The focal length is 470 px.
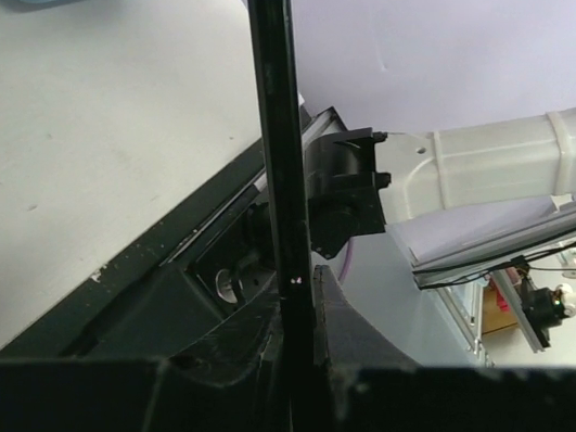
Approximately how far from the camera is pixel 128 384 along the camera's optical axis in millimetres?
34

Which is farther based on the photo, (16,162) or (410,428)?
(16,162)

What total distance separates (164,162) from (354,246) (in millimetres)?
297

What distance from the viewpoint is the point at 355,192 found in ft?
1.171

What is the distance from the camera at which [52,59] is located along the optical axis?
365 millimetres

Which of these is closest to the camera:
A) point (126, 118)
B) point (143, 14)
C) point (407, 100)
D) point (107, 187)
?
point (107, 187)

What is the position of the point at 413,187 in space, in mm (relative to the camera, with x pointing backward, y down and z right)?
(-353, -22, 97)

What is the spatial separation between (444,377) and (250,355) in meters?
0.051

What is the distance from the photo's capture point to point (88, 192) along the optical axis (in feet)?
1.143

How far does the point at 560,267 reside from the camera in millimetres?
1227

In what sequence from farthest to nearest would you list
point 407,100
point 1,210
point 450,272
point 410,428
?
point 450,272 → point 407,100 → point 1,210 → point 410,428

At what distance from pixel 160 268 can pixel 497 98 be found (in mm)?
490

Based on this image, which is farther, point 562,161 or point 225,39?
point 225,39

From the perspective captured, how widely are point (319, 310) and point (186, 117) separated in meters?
0.389

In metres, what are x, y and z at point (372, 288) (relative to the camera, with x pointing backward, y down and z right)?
(-0.619, 0.096, 0.114)

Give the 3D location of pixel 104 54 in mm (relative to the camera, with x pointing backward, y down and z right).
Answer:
(-407, -136, -153)

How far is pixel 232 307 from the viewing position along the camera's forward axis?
408 mm

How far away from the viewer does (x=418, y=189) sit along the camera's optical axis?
1.166 ft

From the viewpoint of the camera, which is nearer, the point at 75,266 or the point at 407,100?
the point at 75,266

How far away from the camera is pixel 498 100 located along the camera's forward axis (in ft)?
2.003

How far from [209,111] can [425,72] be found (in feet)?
1.033

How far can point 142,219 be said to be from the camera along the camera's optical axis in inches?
14.77

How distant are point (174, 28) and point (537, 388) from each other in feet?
1.708
